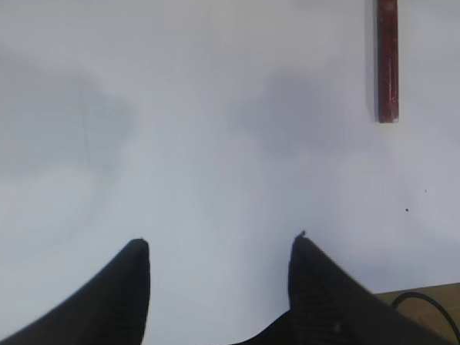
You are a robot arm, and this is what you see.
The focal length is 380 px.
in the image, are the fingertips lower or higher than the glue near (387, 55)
Lower.
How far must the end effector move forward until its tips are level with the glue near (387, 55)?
20.5 cm forward.
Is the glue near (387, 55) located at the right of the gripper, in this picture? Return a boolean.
true
